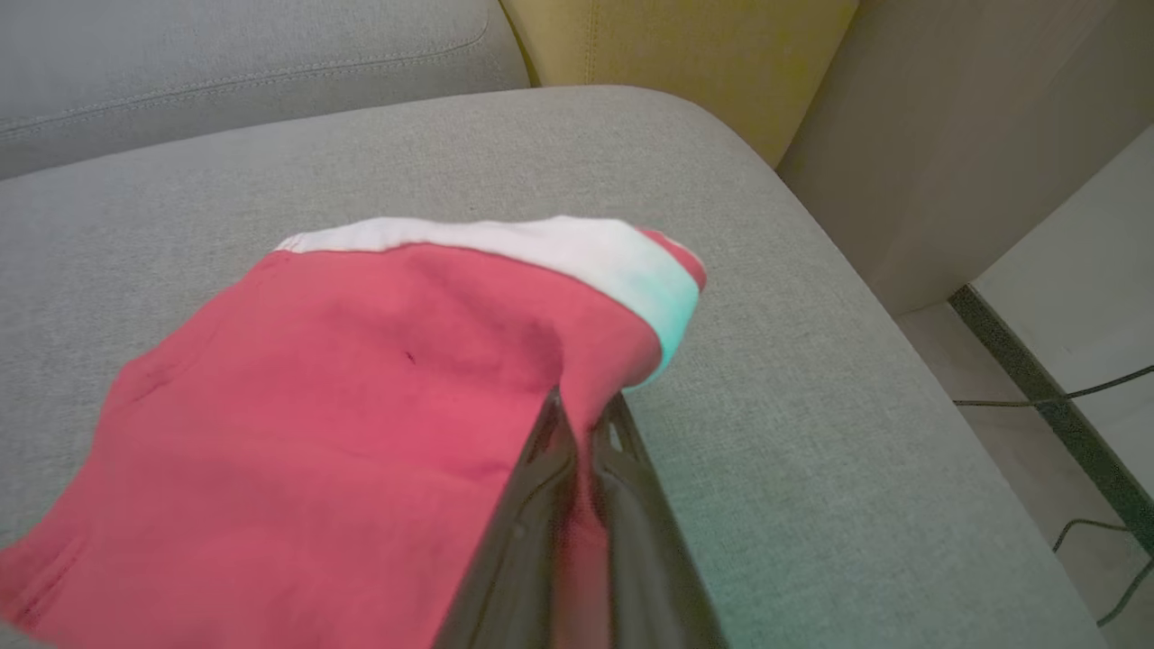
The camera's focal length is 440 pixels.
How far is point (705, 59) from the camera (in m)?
0.410
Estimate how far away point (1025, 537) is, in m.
0.167
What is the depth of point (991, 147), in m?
0.413
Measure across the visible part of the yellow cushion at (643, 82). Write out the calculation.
Actual size ≈ 30.7 cm
Edges: (534, 82), (819, 82)
Apparent size = 819 - 534 = 285 px
